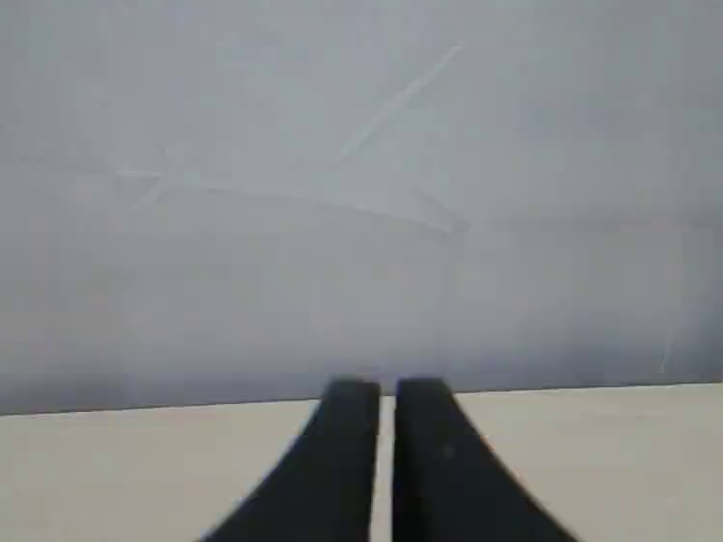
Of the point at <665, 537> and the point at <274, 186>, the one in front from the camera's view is the point at <665, 537>.
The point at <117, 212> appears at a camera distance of 27.9 inches.
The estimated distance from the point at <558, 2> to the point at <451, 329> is 10.9 inches.
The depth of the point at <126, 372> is 29.6 inches.
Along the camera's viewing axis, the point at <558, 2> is 25.5 inches out.
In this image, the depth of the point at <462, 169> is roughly 27.2 inches.
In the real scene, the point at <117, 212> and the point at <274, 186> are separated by 5.1 inches, point to point.
